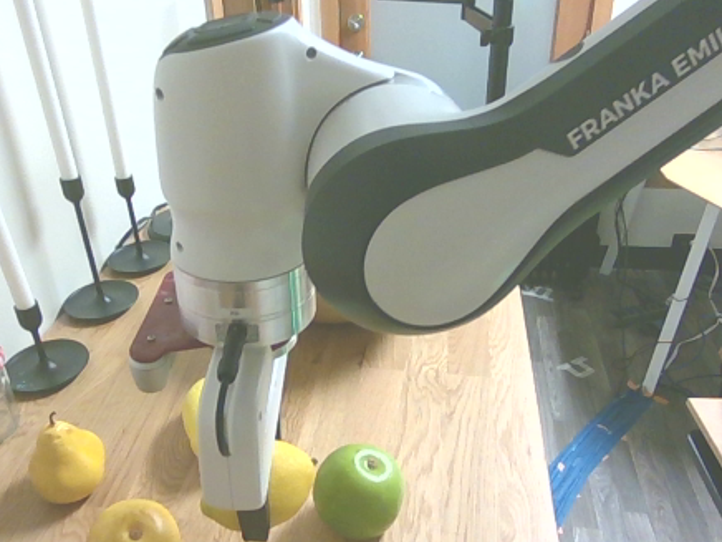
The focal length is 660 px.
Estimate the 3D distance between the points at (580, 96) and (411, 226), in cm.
8.2
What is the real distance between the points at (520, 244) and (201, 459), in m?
0.206
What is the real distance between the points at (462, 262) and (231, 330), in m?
0.159
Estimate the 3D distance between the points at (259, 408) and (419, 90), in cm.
18.9
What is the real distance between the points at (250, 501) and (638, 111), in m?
0.276
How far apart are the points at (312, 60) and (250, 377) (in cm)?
17.4
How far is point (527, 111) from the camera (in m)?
0.258
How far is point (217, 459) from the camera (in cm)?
36.2
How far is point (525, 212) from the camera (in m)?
0.268
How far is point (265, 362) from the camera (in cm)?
38.7
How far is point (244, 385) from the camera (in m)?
0.364
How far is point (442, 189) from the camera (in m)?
0.259
